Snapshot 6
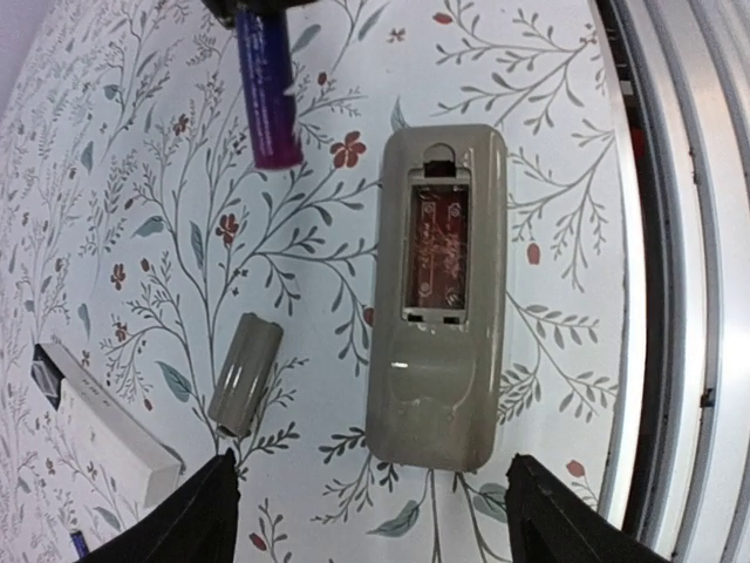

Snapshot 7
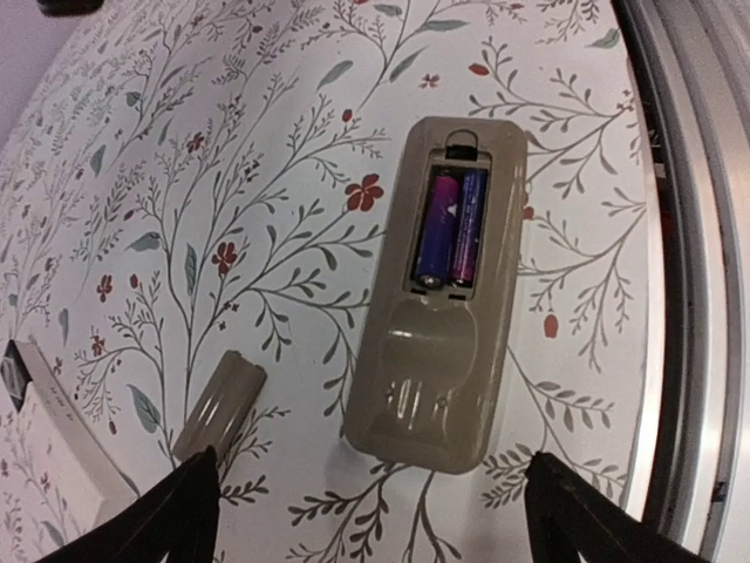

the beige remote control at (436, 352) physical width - 47 millimeters
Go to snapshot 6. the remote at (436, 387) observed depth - 132 millimeters
